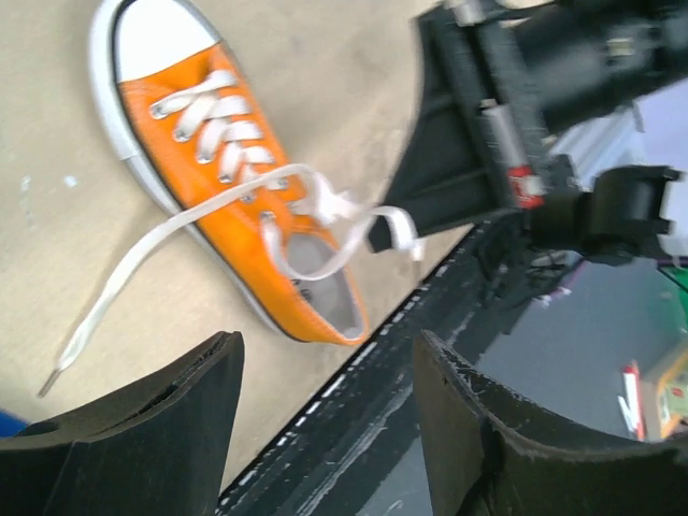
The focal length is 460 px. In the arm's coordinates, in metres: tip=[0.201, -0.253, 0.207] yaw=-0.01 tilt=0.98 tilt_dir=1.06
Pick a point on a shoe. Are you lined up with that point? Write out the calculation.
Shoe: pixel (254, 203)
Where the gripper would land if lowered vertically: (164, 296)
Offset right in the image: about 0.036 m
Offset up in the image: about 0.057 m
Image right, in the arm's axes = (cos(yaw), sin(yaw)) = (cos(-0.01), sin(-0.01)) = (1.000, -0.010)
Image up, in the arm's axes = (-sin(yaw), cos(yaw)) = (0.010, 1.000)
Move = offset right * image right + offset up * image up = 0.036 * (1.000, -0.010) + 0.057 * (0.010, 1.000) = (0.037, 0.057) m
New position = tip + move = (0.201, -0.253) + (0.037, 0.057) = (0.238, -0.196) m
Distance to move = sqrt(0.037^2 + 0.057^2) = 0.068 m
Lined up (within 0.02 m)? 0.068 >= 0.02, so no
